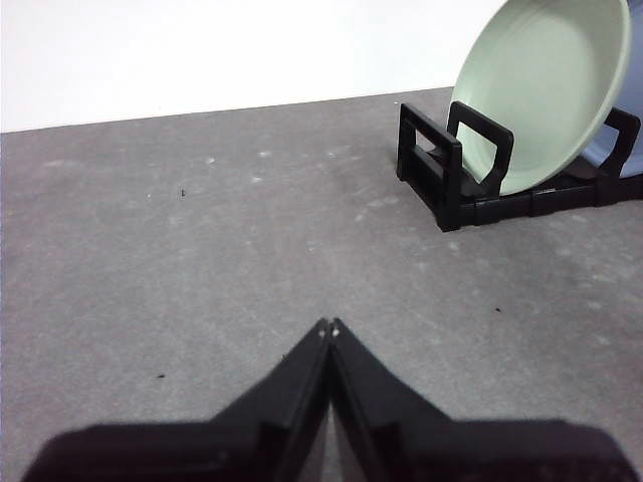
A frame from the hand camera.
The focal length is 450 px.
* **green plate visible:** YES
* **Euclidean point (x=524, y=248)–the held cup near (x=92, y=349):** not in view
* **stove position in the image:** not found
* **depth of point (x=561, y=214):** 40.6 centimetres
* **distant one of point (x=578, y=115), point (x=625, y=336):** point (x=578, y=115)
